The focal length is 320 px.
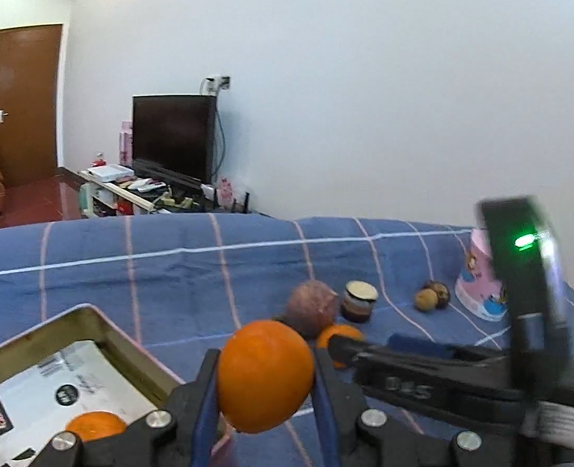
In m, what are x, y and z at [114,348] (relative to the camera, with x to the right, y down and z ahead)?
(-0.127, 0.082, 0.201)

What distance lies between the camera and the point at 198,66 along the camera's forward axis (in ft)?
5.259

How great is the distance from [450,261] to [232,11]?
5.352 feet

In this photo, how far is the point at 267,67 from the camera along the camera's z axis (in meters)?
1.362

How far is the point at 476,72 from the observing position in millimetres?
865

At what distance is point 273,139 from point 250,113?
19.1cm

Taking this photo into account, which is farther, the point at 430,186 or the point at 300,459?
the point at 430,186

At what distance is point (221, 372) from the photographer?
9.3 cm

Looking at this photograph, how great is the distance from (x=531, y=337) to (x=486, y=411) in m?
0.036

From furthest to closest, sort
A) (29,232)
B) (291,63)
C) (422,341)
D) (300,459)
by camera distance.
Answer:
1. (291,63)
2. (29,232)
3. (422,341)
4. (300,459)

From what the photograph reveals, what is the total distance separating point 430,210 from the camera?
1.088m

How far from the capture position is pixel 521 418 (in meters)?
0.087

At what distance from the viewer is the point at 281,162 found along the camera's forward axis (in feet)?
4.706

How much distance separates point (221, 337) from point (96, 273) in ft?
0.431

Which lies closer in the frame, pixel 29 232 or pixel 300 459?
pixel 300 459

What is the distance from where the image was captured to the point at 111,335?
191 mm

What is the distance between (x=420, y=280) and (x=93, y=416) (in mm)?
386

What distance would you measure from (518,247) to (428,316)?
24.6 centimetres

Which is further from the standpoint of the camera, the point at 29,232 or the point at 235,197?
the point at 235,197

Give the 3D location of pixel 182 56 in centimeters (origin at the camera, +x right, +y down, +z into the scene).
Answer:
(-59.8, -108.7, 165.8)

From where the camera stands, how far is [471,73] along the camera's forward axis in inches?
34.55

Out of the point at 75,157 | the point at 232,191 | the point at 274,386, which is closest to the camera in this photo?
the point at 274,386

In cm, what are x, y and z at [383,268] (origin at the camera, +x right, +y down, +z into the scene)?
(11.7, 4.0, 37.4)
